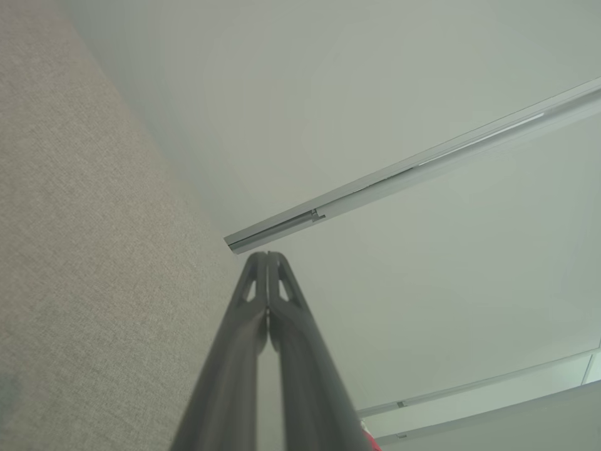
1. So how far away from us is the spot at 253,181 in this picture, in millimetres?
718 millimetres
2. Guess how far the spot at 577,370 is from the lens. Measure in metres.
1.296 metres
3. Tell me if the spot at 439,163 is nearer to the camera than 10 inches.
nope
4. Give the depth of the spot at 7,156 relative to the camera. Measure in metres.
0.159 metres
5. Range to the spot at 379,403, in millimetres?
1269 millimetres
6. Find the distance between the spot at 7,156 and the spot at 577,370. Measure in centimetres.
184.8 centimetres
